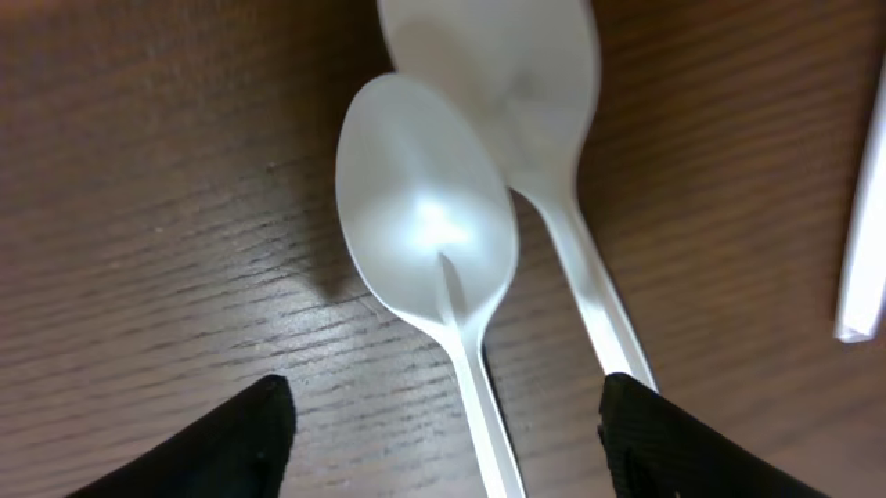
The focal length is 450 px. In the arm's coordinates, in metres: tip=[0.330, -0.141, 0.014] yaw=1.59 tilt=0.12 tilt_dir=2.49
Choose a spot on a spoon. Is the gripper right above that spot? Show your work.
Spoon: pixel (425, 209)
Going straight down, the gripper lands at: (431, 340)
Error right in the picture ≈ -0.002 m
Error up in the picture ≈ 0.039 m
Picture right, in the arm's axes = (cos(yaw), sin(yaw)) = (cos(1.59), sin(1.59)) = (-0.019, 1.000)
Picture up, in the arm's axes = (-sin(yaw), cos(yaw)) = (-1.000, -0.019)
Move = error right × picture right + error up × picture up = -0.002 × (-0.019, 1.000) + 0.039 × (-1.000, -0.019) = (-0.039, -0.003) m
Target = tip + move = (0.330, -0.141) + (-0.039, -0.003) = (0.291, -0.144) m
Length of the move = √((-0.039)² + (-0.003)²) = 0.039 m
Lined up (within 0.02 m)? 0.039 ≥ 0.02, so no
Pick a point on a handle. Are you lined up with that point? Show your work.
Handle: pixel (619, 354)
Going straight down, the gripper lands at: (431, 340)
Error right in the picture ≈ 0.053 m
Error up in the picture ≈ -0.005 m
Picture right, in the arm's axes = (cos(yaw), sin(yaw)) = (cos(1.59), sin(1.59)) = (-0.019, 1.000)
Picture up, in the arm's axes = (-sin(yaw), cos(yaw)) = (-1.000, -0.019)
Move = error right × picture right + error up × picture up = 0.053 × (-0.019, 1.000) + (-0.005) × (-1.000, -0.019) = (0.004, 0.053) m
Target = tip + move = (0.330, -0.141) + (0.004, 0.053) = (0.334, -0.088) m
Length of the move = √(0.004² + 0.053²) = 0.053 m
Lined up (within 0.02 m)? 0.053 ≥ 0.02, so no
